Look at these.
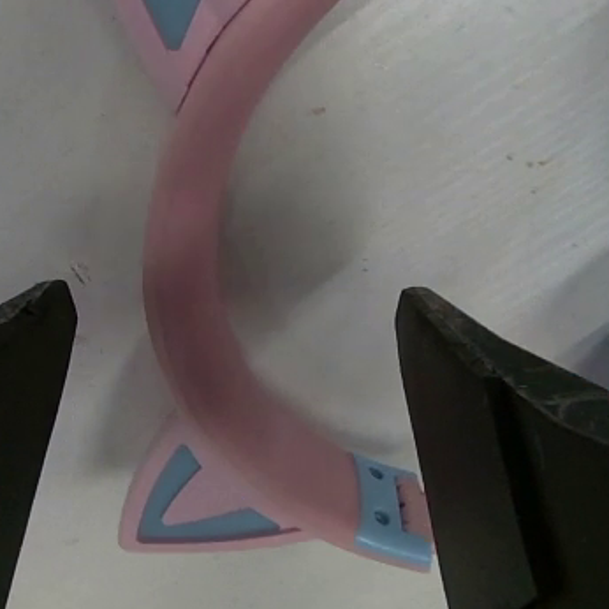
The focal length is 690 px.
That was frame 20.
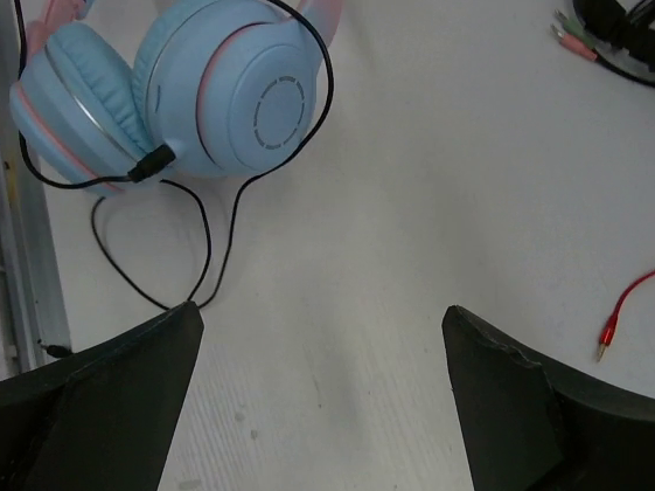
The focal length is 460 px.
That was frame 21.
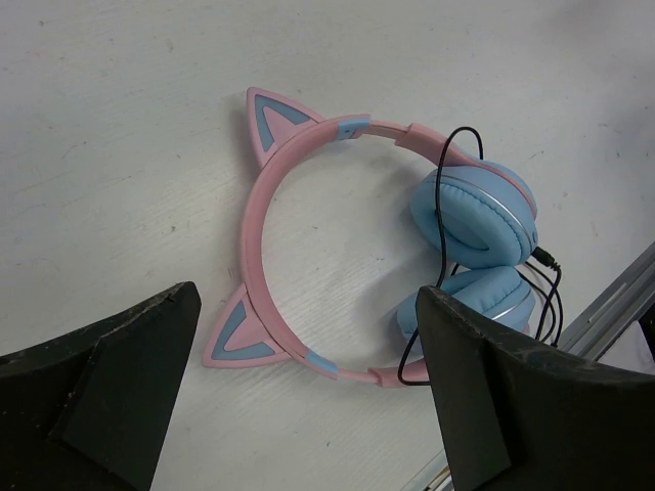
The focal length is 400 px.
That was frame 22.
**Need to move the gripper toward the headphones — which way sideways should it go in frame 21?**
Left

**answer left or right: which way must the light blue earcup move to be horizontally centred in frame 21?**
Right

